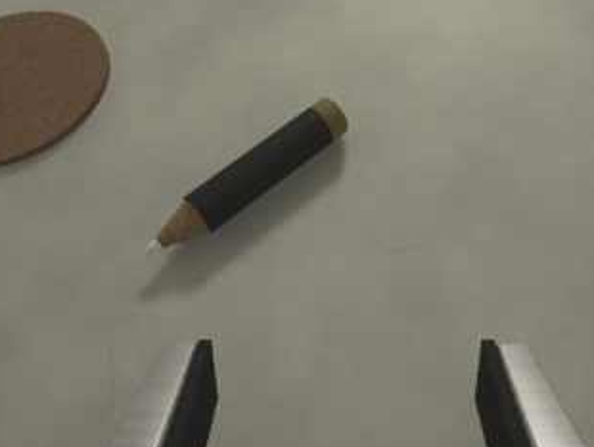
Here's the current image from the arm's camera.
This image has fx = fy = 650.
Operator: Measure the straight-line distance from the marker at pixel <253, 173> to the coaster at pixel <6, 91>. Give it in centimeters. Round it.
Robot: Somewhere around 14 cm.
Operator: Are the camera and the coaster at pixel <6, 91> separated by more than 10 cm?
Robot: yes
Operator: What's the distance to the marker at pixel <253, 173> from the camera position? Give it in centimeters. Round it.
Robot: Approximately 25 cm.
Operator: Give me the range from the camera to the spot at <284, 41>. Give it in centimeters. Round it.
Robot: Looks like 31 cm.
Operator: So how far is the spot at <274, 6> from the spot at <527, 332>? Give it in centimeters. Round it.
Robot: Looks like 20 cm.
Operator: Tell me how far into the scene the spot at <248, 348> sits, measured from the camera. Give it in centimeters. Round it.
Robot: Around 24 cm.
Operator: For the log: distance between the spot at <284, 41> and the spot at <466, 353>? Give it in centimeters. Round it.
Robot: Estimated: 17 cm.
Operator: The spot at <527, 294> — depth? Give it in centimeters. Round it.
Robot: 23 cm from the camera.
